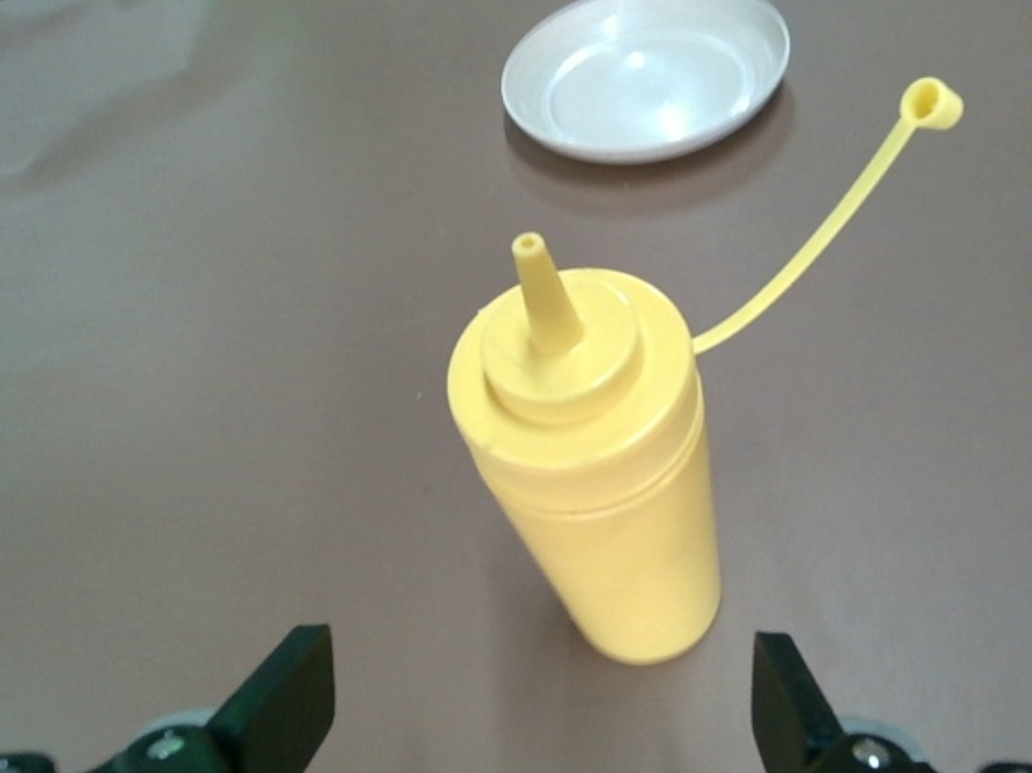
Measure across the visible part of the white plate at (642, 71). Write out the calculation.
Actual size ≈ 19.9 cm
Opposite edges: (505, 107), (788, 36)
Size in pixels = √((788 - 505)² + (107 - 36)²) = 292 px
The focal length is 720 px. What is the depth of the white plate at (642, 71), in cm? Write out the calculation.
Distance from the camera = focal length × actual size / size in pixels = 720 × 19.9 / 292 = 49.1 cm
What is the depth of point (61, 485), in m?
0.395
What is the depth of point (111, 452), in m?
0.403
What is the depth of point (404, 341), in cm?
41.0
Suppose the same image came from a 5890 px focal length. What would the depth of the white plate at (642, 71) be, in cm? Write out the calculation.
Distance from the camera = focal length × actual size / size in pixels = 5890 × 19.9 / 292 = 401.4 cm
